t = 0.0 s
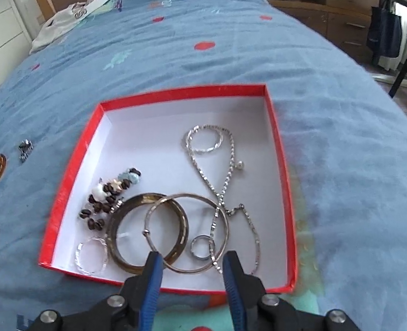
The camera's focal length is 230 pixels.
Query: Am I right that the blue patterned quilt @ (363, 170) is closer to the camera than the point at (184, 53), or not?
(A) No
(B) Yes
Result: B
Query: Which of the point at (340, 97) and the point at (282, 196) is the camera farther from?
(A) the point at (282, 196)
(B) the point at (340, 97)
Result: B
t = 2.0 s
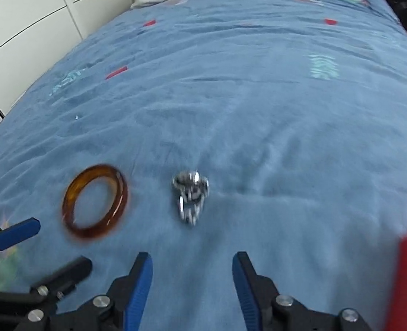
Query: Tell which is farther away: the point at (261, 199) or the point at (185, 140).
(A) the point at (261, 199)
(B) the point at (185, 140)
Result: B
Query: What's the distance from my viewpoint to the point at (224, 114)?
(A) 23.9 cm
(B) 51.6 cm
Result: A
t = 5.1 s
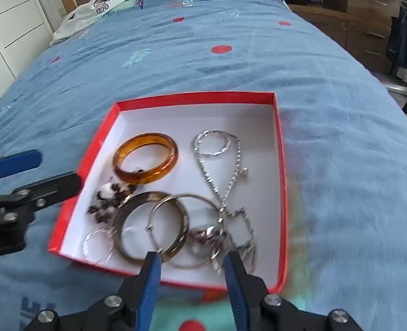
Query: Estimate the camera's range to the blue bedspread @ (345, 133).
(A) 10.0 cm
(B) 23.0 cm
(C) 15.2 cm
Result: B
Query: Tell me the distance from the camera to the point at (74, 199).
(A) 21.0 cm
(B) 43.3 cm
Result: A
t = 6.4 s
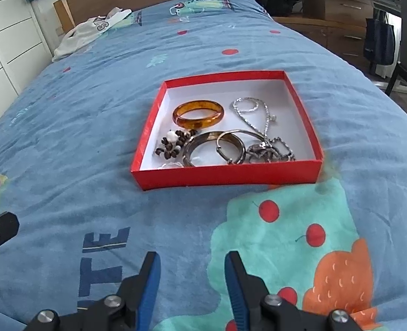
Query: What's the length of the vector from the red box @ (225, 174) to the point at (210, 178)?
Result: 1.8 cm.
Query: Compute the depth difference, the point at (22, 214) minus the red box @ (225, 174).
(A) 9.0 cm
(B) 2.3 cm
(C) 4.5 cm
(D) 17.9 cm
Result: C
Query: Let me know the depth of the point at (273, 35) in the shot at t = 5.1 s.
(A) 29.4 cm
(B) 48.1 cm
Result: B
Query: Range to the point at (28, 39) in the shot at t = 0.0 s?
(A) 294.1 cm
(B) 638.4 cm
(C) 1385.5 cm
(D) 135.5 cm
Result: D
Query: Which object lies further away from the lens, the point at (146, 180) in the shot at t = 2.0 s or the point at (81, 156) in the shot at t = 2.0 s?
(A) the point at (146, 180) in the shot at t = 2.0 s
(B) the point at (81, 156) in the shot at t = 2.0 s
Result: B
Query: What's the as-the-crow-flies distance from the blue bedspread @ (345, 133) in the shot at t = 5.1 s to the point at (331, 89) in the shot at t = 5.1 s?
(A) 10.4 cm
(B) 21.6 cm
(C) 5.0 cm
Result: A
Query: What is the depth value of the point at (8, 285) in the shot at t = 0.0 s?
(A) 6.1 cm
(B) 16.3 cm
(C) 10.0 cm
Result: B
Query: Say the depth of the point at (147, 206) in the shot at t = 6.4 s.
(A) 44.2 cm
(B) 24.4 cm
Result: B
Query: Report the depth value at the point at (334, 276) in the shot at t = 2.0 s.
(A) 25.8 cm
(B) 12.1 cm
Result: B
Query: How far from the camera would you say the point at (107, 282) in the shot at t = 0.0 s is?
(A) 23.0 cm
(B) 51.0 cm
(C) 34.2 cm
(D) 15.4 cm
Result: D
